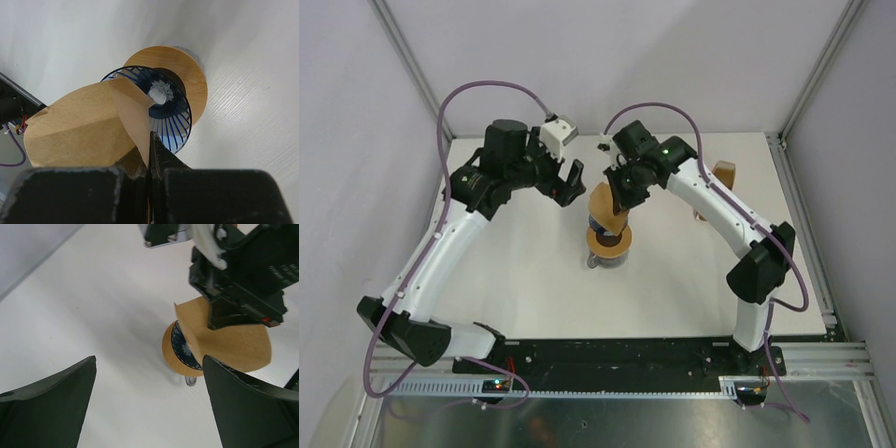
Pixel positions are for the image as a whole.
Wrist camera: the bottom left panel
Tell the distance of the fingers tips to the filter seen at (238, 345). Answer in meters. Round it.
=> 0.15
